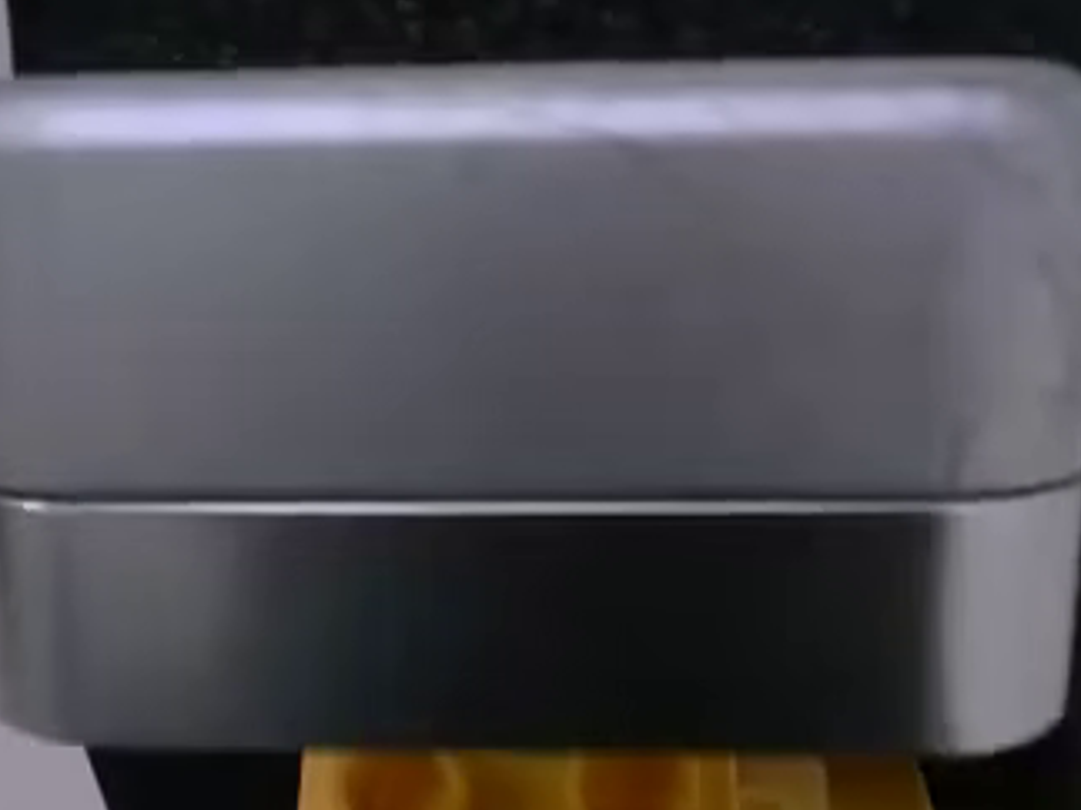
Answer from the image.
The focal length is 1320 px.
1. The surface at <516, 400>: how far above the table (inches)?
4.8
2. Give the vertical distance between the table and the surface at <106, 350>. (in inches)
4.8
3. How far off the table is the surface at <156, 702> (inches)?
4.5
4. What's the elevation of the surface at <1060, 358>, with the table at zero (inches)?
4.8
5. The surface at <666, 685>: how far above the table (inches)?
4.5
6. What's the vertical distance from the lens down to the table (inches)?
6.2
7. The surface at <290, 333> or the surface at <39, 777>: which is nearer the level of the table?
surface at <39, 777>
